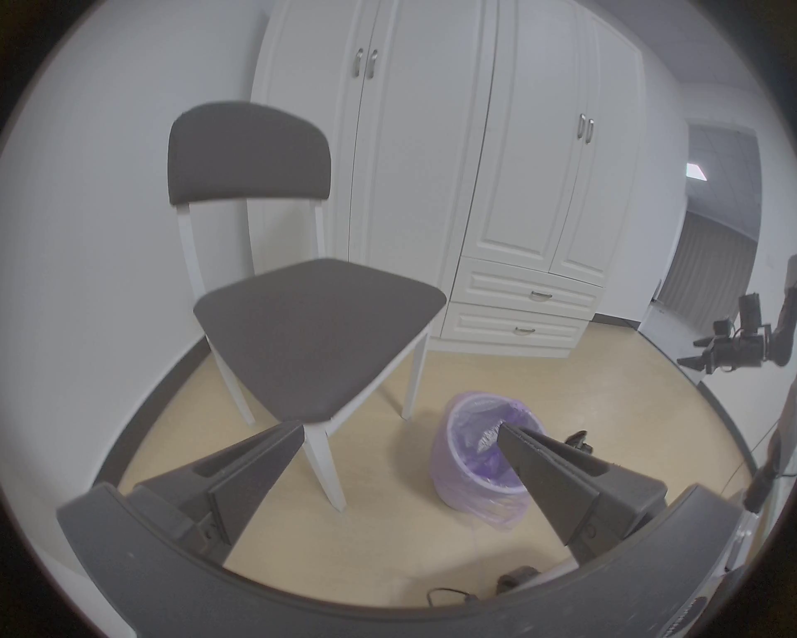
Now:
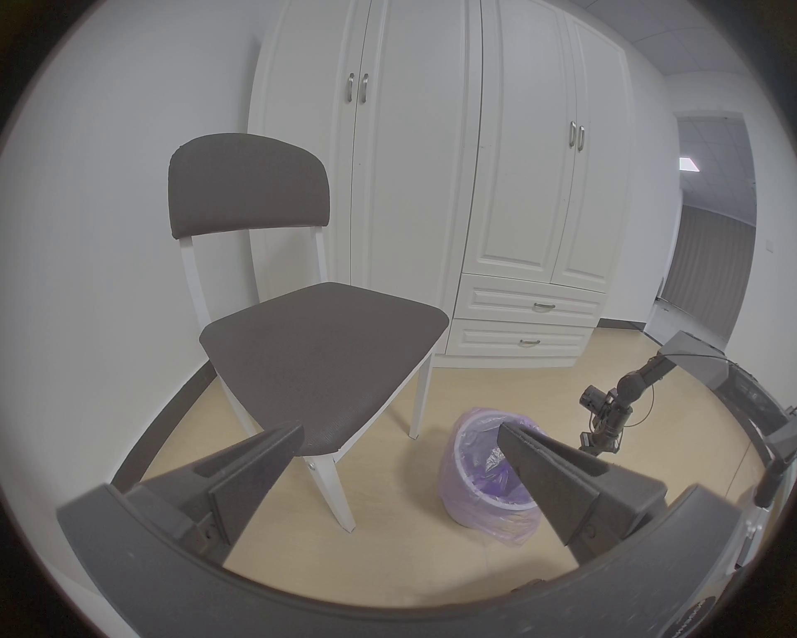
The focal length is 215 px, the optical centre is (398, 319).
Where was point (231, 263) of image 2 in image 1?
[227, 238]
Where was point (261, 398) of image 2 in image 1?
[254, 366]
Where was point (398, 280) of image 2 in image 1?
[396, 259]
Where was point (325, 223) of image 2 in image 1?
[325, 197]
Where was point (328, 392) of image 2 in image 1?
[324, 362]
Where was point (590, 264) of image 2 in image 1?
[590, 257]
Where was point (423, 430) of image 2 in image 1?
[416, 412]
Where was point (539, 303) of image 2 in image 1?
[537, 291]
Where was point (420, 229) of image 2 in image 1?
[421, 209]
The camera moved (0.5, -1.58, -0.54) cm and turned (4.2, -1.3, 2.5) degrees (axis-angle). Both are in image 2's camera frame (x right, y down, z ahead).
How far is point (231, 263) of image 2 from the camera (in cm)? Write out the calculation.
Match in image 1: (227, 238)
Lens distortion: too large to triangulate
Depth ≈ 81.5 cm
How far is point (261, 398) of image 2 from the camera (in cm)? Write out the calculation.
Match in image 1: (254, 366)
Lens distortion: too large to triangulate
Depth ≈ 21.1 cm
